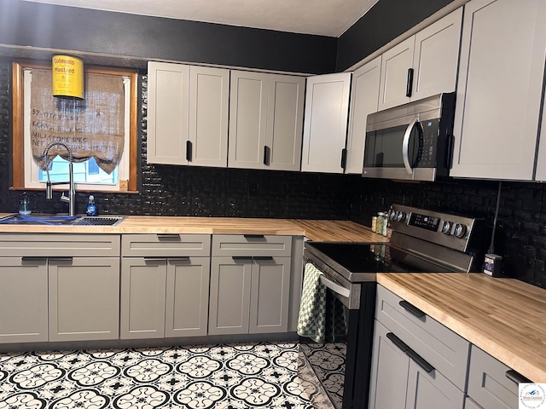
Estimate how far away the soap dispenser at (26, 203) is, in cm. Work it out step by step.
Opposite edges: (24, 191), (24, 215)
Real size ≈ 18.4 cm
Apparent size = 215 - 191 = 24 px
Focal length ≈ 360 px
Depth = focal length · real size / apparent size = 360 · 18.4 / 24 = 276.0 cm
